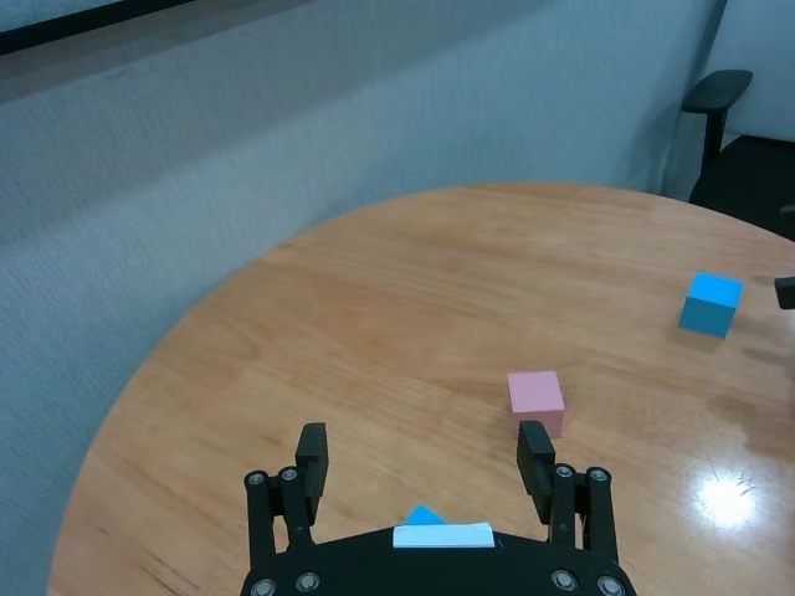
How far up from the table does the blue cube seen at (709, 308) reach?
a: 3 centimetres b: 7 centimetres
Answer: a
